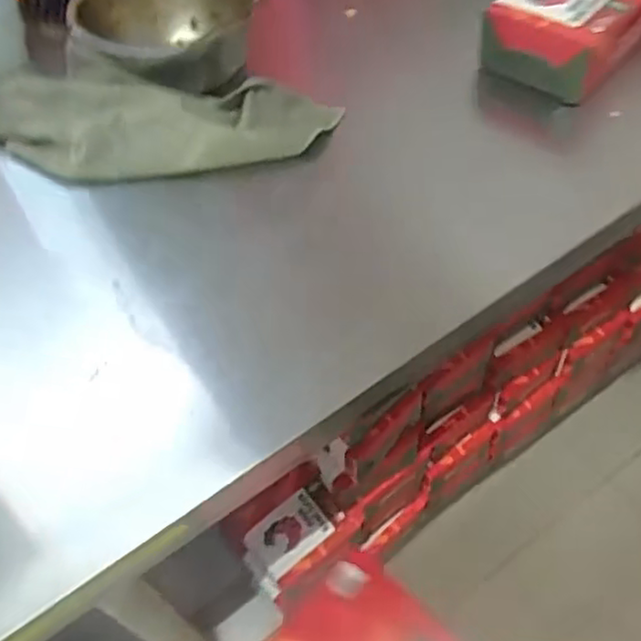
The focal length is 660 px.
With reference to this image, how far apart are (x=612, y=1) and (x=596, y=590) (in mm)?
910

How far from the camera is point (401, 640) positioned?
559mm

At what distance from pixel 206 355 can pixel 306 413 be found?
0.640 feet

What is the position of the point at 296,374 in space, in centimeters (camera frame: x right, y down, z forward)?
(-3.9, 8.9, 110.9)

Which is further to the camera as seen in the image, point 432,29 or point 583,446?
point 583,446

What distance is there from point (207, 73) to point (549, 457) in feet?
2.981

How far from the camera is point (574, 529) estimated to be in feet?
3.680

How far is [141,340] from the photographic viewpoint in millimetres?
1041

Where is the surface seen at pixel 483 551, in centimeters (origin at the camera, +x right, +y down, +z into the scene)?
(27.2, 38.2, 110.5)

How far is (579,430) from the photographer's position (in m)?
1.194

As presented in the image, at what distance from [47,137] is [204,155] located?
0.144m

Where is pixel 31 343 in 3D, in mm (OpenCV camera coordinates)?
(-413, 32, 974)

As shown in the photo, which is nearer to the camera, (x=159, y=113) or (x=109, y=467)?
(x=159, y=113)

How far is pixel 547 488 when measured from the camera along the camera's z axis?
1.151 meters

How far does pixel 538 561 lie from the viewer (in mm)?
1099

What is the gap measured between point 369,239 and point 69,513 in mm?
605

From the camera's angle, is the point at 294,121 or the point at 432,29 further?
the point at 432,29

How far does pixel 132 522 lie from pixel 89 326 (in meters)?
0.325

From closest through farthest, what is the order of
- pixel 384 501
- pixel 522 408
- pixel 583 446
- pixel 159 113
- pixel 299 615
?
pixel 159 113, pixel 299 615, pixel 384 501, pixel 522 408, pixel 583 446

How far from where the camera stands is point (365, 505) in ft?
2.629

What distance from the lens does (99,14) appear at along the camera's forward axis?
614 mm

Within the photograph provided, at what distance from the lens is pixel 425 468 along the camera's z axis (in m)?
0.870

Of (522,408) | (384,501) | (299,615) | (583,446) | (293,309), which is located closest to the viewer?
(299,615)
